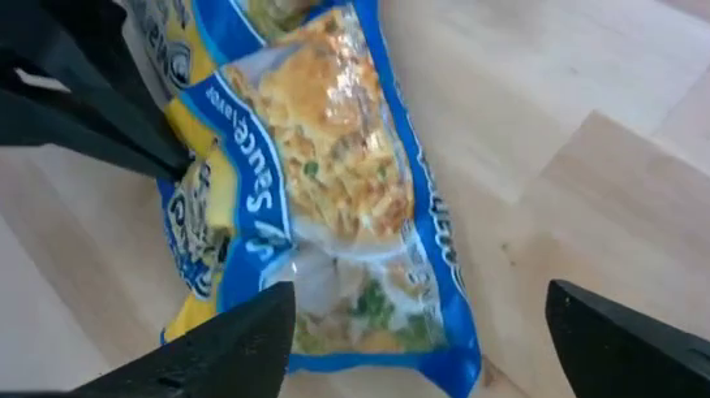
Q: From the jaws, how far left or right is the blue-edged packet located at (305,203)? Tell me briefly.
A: That's 3.7 cm left.
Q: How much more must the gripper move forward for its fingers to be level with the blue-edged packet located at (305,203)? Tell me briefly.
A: Around 2.9 cm forward.
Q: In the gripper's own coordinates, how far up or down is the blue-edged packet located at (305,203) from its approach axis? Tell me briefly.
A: Jog 1.8 cm up.
